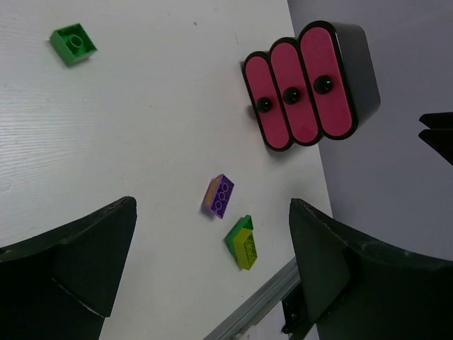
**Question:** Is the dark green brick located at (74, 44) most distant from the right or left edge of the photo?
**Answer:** Right

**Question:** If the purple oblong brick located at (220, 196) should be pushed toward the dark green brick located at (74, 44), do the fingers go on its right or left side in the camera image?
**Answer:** Right

